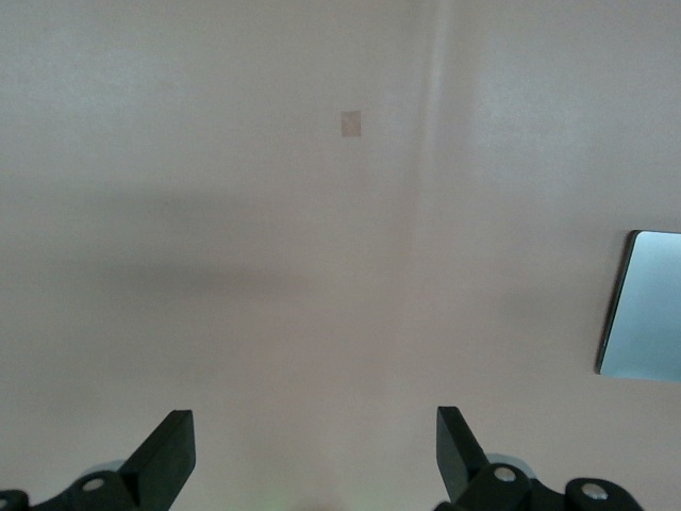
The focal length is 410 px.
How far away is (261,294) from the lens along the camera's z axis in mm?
555

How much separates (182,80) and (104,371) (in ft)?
1.36

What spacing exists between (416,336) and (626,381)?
315 mm

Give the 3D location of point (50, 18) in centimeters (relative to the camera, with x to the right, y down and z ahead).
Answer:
(-33.5, -27.6, 46.9)

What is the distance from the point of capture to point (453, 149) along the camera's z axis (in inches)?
19.93

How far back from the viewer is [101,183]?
0.52 m

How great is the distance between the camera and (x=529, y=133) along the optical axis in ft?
1.64

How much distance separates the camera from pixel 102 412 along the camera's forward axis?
0.60 m

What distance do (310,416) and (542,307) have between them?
363 millimetres

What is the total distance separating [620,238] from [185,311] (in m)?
0.59

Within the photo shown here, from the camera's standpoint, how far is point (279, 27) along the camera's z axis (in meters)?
0.47

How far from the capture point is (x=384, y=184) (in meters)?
0.52

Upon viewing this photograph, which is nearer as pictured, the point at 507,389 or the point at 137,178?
the point at 137,178

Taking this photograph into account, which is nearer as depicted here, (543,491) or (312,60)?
(543,491)

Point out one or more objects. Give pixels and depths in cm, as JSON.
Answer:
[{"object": "laptop", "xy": [644, 303], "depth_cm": 55.3}]

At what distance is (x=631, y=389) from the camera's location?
0.59 m

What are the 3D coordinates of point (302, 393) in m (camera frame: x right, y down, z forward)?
(-0.059, 0.192, 0.595)

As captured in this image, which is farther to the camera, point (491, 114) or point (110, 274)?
point (110, 274)
